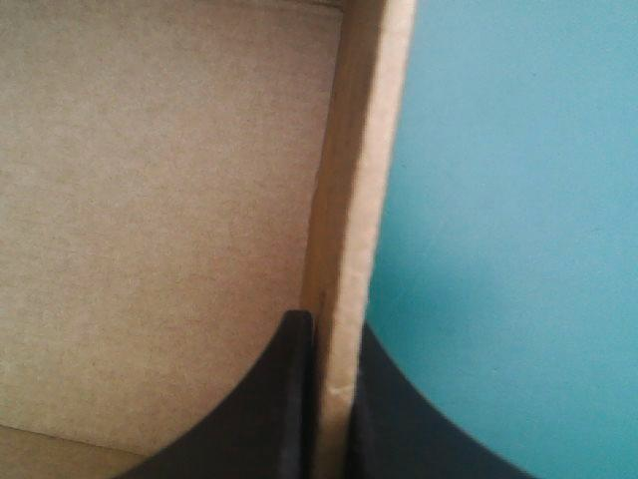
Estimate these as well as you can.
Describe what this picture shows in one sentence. A close view looks down over the edge of an empty-looking brown cardboard box on a teal surface, with dark gripper parts at the bottom of the frame.
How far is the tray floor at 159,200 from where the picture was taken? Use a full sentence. The tray floor at 159,200 has a depth from the camera of 16.7 centimeters.
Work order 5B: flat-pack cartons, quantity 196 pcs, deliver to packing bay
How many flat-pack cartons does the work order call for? 196 pcs
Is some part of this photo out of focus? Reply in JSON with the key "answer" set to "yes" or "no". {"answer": "yes"}
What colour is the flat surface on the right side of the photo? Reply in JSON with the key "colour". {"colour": "teal"}
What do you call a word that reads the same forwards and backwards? A palindrome
